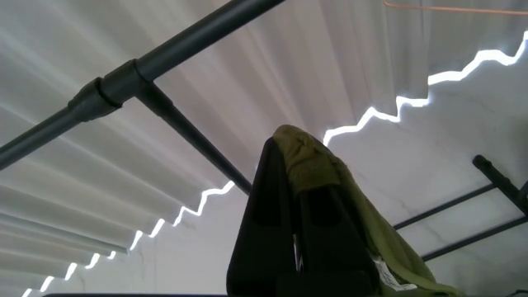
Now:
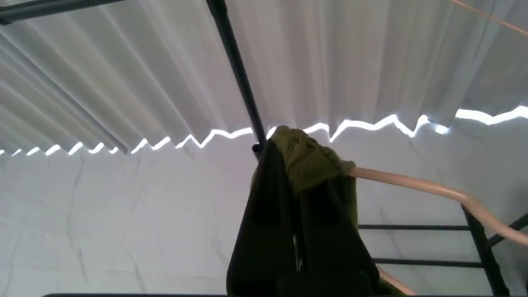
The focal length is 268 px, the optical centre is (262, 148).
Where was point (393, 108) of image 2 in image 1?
[367, 102]
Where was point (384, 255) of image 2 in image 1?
[430, 247]
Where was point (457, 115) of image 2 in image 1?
[430, 83]
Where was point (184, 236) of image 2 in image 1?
out of view
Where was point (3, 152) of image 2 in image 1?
out of view
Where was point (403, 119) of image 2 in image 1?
[381, 108]
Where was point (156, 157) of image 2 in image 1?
[157, 243]
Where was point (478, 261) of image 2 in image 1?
[522, 214]
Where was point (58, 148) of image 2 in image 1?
[51, 279]
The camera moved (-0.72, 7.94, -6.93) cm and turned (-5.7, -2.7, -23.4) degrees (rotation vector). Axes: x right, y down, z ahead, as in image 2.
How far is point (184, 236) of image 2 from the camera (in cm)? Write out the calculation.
In image 1: out of view, so can't triangulate
Depth by eye ≈ 136.0 cm
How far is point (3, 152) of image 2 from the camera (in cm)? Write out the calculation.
In image 1: out of view, so can't triangulate
Depth by eye ≈ 208.8 cm
